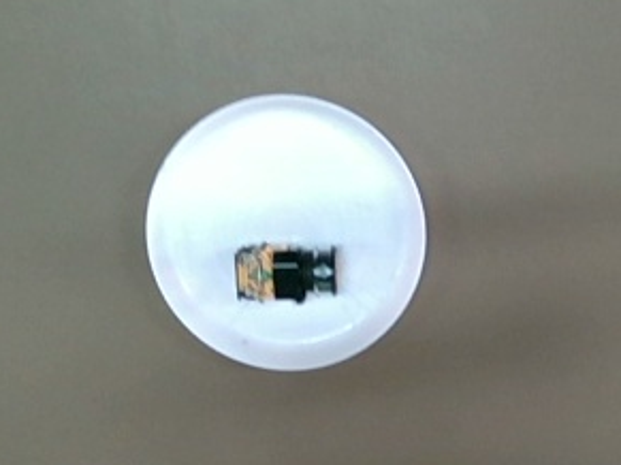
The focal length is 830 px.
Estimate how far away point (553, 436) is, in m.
0.610
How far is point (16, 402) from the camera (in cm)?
58.6
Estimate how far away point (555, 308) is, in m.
0.587
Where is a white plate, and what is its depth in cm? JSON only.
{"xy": [297, 171], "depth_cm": 54.9}
